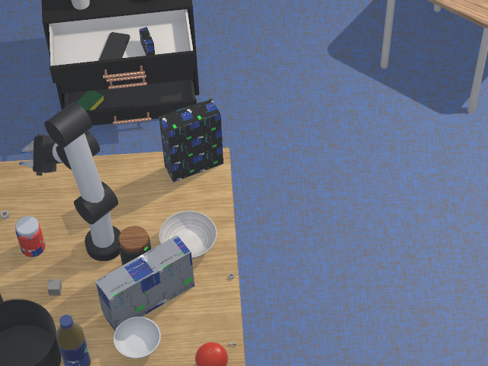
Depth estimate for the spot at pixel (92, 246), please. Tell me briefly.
Somewhere near 2.94 m.
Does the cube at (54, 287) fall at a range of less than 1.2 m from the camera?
no
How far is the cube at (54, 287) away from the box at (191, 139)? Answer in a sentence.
I get 0.52 m.
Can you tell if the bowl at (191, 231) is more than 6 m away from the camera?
no
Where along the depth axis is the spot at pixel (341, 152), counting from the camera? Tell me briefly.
4.11 m or so.
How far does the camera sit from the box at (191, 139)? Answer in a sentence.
It's about 3.01 m away.
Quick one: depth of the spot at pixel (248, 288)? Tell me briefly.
Maybe 3.77 m.
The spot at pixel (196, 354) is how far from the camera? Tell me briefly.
Roughly 2.73 m.
